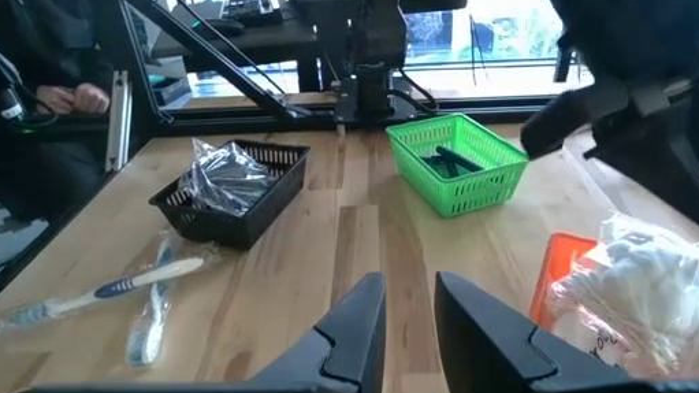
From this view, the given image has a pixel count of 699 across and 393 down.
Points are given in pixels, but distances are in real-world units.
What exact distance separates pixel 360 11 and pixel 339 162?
20.6 centimetres

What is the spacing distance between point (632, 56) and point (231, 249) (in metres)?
0.378

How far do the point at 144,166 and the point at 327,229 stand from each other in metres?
0.316

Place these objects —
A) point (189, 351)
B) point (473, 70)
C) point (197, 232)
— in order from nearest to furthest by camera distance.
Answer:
point (189, 351) → point (197, 232) → point (473, 70)

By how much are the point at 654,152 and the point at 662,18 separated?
0.227ft

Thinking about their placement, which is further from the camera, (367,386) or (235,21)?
(235,21)

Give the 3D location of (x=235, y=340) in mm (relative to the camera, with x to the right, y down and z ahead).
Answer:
(-90, 115, 355)

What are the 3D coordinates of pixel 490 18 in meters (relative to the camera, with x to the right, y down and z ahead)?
(1.022, -1.285, 3.169)

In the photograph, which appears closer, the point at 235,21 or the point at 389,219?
the point at 389,219

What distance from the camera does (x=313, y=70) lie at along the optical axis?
1.063 metres

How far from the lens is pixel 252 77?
27.42 inches

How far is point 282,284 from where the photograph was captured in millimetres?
408

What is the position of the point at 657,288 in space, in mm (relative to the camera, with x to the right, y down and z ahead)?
(188, 56, 256)

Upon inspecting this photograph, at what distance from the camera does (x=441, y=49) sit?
10.974 ft

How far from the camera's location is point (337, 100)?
0.733m

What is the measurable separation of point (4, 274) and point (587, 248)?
53.5 centimetres

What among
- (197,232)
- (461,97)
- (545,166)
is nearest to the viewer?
(197,232)

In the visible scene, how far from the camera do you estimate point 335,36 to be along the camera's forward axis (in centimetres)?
102.1

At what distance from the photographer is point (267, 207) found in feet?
1.525

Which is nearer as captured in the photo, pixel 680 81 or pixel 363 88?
pixel 680 81

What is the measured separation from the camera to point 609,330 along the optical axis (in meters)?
0.278

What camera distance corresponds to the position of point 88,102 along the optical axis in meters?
0.775

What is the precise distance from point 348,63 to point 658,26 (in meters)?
0.492
